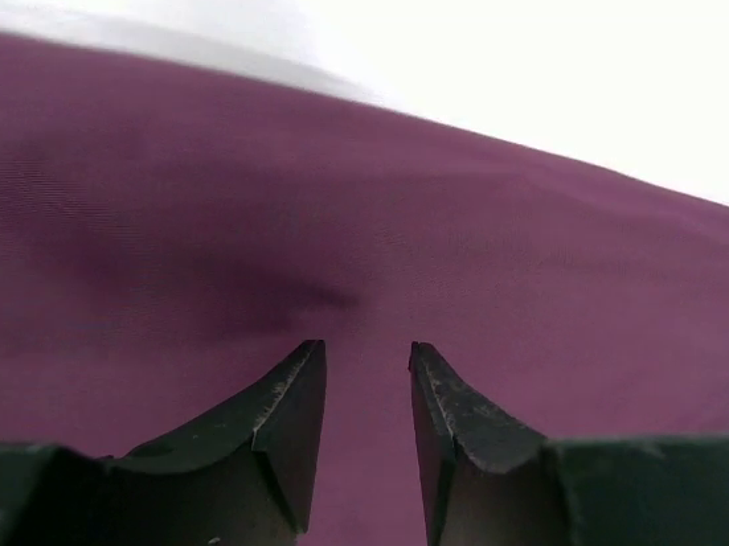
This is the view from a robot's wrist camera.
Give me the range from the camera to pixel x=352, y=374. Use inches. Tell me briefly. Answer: The distance from the camera to pixel x=352, y=374 is 6in.
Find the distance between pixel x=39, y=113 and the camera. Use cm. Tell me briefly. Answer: The camera sees pixel x=39, y=113 at a depth of 11cm.
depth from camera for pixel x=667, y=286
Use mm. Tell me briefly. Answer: Pixel x=667, y=286 sits 193mm from the camera.
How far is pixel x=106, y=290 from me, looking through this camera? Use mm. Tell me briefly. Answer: From the lens, pixel x=106, y=290 is about 123mm away.
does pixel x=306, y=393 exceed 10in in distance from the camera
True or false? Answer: False.
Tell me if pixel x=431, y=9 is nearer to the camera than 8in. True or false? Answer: True.
